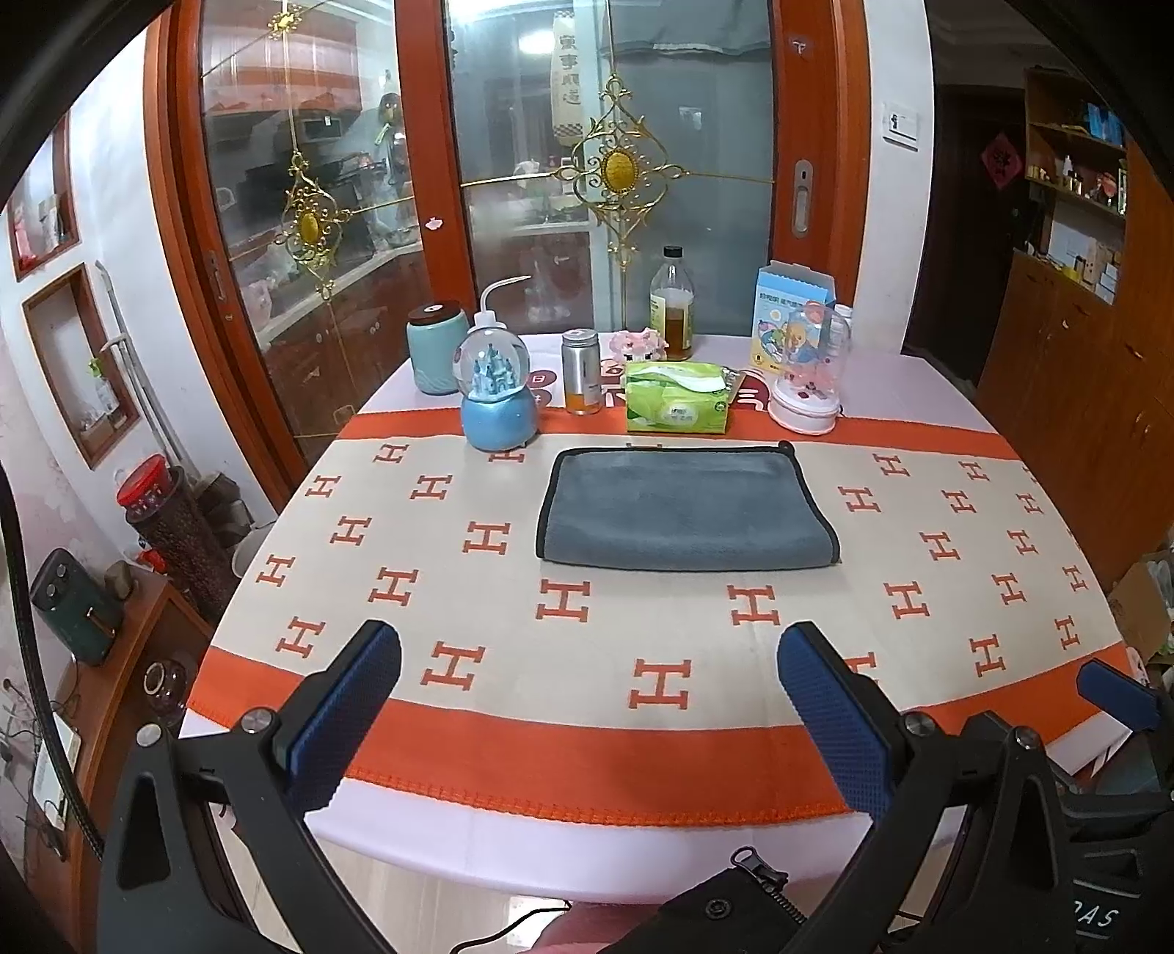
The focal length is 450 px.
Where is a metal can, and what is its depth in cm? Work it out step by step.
Location: (582, 369)
Edges: (578, 329), (585, 414)
Apparent size = √((585 − 578)² + (414 − 329)²) = 85 px
Actual size ≈ 11.9 cm
Depth = focal length × actual size ÷ apparent size = 450 × 11.9 ÷ 85 = 63.0 cm
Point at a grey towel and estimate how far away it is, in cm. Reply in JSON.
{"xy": [682, 511], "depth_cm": 46.6}
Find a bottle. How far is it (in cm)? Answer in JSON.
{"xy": [672, 304], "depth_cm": 68.7}
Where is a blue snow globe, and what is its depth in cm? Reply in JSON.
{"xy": [499, 401], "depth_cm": 53.9}
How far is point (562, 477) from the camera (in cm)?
51.4
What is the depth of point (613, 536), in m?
0.43
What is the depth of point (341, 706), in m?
0.08
